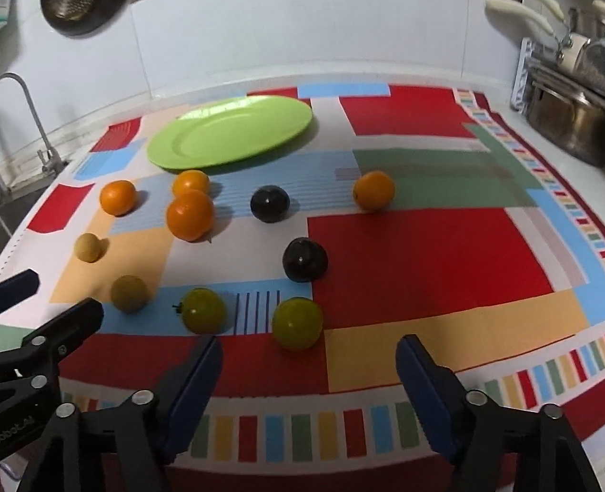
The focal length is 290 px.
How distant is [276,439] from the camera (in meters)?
0.12

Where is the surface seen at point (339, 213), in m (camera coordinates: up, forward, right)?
(0.026, 0.236, 0.030)

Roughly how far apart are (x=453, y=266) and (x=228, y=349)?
16.0 centimetres

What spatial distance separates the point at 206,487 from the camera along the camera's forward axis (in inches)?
4.05

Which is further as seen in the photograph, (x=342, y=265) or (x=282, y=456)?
(x=342, y=265)

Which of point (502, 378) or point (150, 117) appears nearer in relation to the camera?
point (502, 378)

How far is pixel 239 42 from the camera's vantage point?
1.310 feet

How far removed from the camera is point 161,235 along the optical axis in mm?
235

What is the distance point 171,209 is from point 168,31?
0.40m

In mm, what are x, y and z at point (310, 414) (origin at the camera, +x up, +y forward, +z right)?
(-85, 131, 4)

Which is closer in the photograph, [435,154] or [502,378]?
[502,378]

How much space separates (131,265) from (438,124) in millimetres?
412

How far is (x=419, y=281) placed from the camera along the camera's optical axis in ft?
0.60

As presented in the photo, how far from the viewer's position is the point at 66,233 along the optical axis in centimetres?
25.7

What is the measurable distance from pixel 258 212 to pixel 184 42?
401 mm

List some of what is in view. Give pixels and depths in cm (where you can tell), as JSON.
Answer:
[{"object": "green plate", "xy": [228, 131], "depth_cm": 36.3}, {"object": "metal pot", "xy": [571, 125]}]

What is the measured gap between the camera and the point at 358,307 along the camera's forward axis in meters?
0.17

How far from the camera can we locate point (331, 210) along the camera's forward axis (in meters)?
0.24
